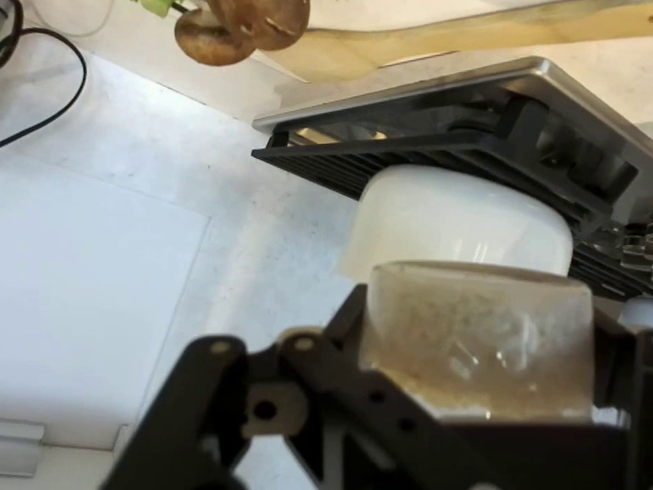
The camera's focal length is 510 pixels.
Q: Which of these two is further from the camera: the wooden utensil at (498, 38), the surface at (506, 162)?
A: The surface at (506, 162).
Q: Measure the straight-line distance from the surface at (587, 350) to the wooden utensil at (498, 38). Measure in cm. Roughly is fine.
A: Around 18 cm.
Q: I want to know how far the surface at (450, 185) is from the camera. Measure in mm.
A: Around 390 mm.
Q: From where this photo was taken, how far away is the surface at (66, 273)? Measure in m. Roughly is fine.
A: Around 0.73 m.
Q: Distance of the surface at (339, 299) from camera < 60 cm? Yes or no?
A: No.
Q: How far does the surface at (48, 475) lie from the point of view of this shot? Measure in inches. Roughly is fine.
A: Around 28 in.
